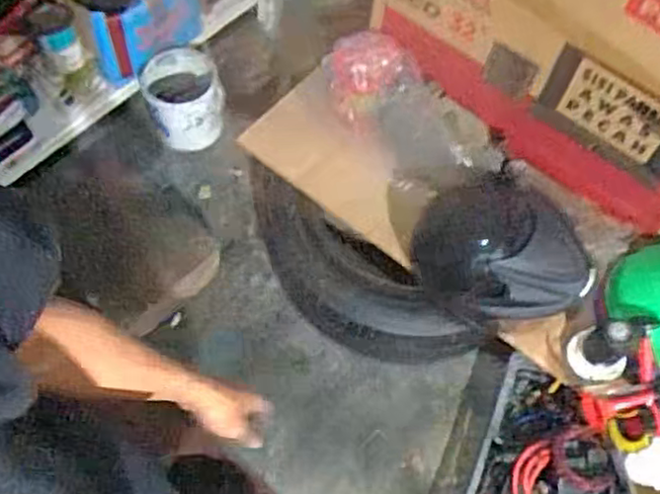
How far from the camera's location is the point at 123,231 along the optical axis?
1.475 m

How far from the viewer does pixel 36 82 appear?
150.6cm

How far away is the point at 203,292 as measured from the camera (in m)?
1.593

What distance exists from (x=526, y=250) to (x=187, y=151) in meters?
0.889

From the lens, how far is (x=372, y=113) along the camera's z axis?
4.708 ft

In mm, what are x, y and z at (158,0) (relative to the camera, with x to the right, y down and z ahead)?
(-382, -550, 1521)

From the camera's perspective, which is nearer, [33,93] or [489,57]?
[489,57]

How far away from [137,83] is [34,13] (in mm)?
270

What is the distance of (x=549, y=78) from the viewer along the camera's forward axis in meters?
1.290

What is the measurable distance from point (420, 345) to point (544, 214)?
44.5 cm

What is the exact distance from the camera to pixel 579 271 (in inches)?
46.38

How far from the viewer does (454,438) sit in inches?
57.08

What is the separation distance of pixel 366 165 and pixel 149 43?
22.78 inches

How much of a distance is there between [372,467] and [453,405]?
0.716ft

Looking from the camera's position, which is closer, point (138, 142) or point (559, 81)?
point (559, 81)

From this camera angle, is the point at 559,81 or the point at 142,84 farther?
the point at 142,84

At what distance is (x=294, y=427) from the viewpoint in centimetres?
148.8

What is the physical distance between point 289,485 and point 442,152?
29.67 inches

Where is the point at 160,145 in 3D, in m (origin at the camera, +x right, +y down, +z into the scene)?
(-0.413, -0.247, 1.664)

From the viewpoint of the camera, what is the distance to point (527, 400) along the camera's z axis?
137.8 cm

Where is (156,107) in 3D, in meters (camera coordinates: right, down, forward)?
(-0.413, -0.333, 1.624)
